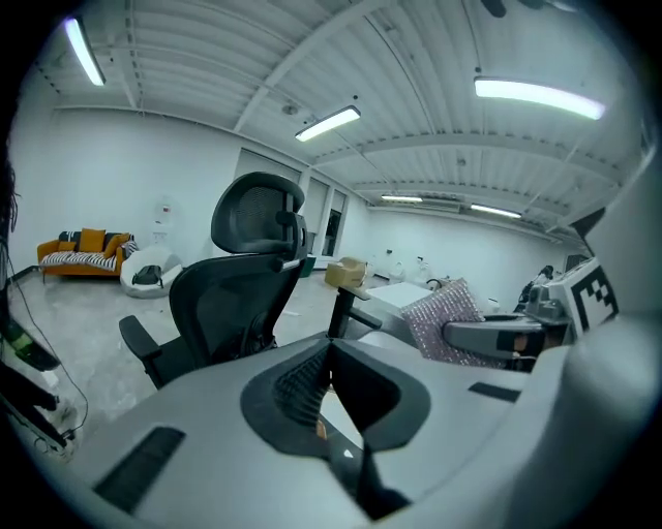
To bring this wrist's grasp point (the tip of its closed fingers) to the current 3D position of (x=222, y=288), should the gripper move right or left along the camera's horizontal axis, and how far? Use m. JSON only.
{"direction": "left", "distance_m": 0.219}

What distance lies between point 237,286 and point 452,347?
395mm

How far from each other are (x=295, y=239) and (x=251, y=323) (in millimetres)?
371

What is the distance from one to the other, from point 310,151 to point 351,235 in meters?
2.807

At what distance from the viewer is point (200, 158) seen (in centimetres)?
195.3

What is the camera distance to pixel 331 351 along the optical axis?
0.313 feet

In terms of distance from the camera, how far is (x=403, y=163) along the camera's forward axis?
2703 millimetres

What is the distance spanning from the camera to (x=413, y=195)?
3.807m

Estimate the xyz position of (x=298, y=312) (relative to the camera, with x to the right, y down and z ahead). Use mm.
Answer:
(-436, 687, 2102)

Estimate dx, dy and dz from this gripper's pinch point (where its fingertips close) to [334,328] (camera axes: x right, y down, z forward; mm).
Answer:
(8, 152, 364)

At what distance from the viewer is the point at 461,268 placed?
3551 millimetres

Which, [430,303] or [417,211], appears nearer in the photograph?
[430,303]

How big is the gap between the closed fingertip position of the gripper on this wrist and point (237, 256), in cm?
24.6

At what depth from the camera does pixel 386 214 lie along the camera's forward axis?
503.5cm

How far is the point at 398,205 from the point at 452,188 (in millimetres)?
1939

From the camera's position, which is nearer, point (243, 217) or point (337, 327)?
point (243, 217)

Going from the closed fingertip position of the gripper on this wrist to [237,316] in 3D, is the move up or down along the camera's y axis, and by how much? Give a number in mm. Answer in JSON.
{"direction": "down", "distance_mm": 94}

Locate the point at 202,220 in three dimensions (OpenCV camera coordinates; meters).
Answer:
(-2.345, -0.794, 2.353)

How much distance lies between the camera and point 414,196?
3783 millimetres

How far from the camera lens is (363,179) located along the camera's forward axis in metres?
3.992

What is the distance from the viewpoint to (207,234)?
2.496 metres

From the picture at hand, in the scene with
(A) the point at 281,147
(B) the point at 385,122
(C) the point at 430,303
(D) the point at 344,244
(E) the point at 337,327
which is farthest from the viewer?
(D) the point at 344,244

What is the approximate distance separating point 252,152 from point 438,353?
12.568 ft

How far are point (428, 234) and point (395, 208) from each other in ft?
4.322

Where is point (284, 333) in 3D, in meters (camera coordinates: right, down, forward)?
(-0.488, 0.765, 1.589)

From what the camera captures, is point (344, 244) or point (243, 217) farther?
point (344, 244)

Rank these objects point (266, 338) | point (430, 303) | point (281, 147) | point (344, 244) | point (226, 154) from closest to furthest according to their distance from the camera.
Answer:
point (430, 303)
point (266, 338)
point (226, 154)
point (281, 147)
point (344, 244)
